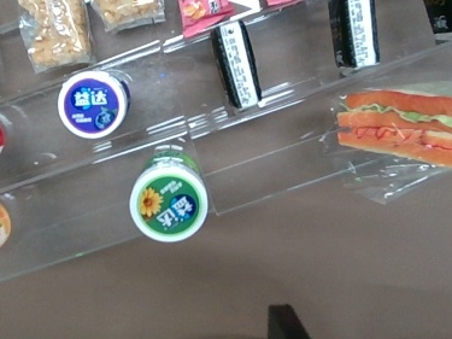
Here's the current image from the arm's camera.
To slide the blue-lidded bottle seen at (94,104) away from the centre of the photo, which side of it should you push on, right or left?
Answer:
right
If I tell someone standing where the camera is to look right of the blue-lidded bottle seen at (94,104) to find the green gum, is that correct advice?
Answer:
yes
